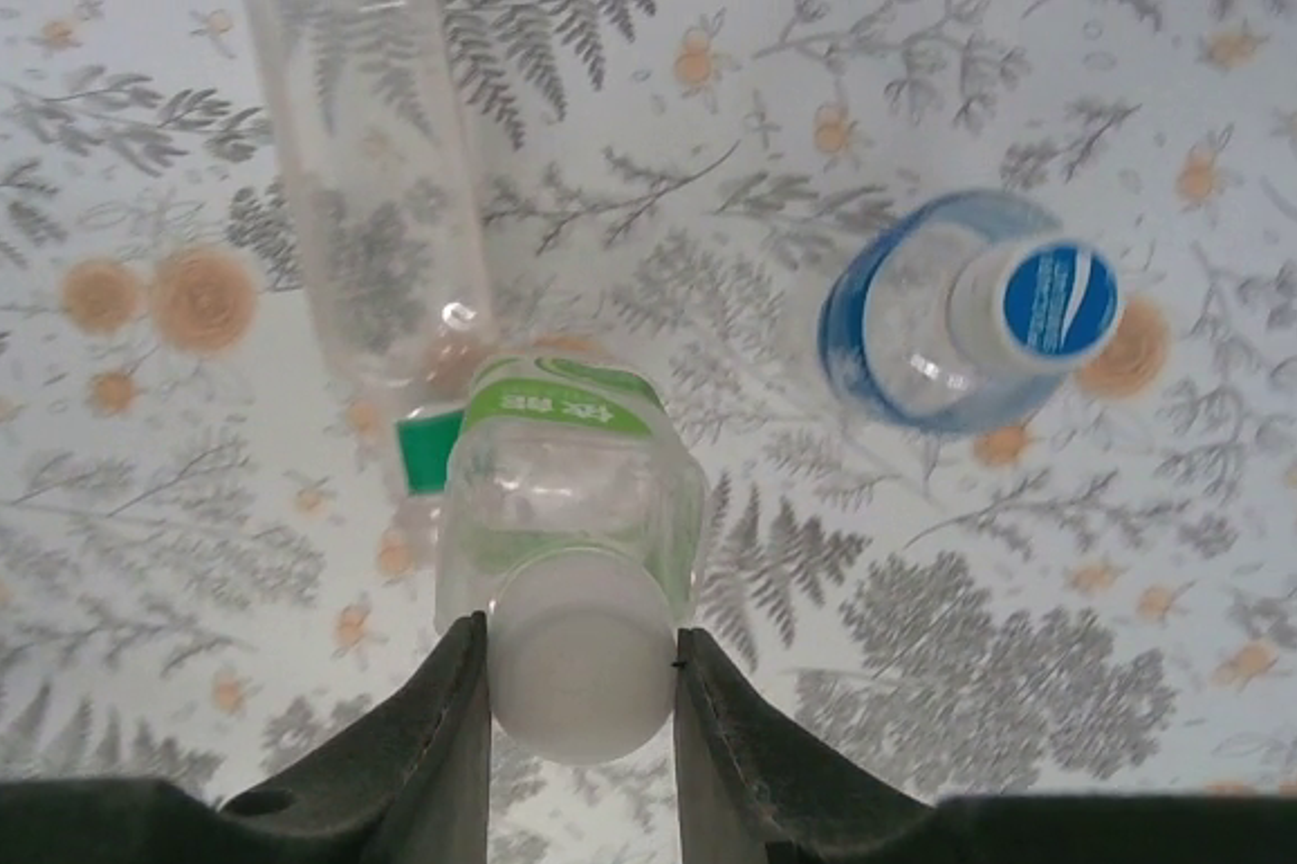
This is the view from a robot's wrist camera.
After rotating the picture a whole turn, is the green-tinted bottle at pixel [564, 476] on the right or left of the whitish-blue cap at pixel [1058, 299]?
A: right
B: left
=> B
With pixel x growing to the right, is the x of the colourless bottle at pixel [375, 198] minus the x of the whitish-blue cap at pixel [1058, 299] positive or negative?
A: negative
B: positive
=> A
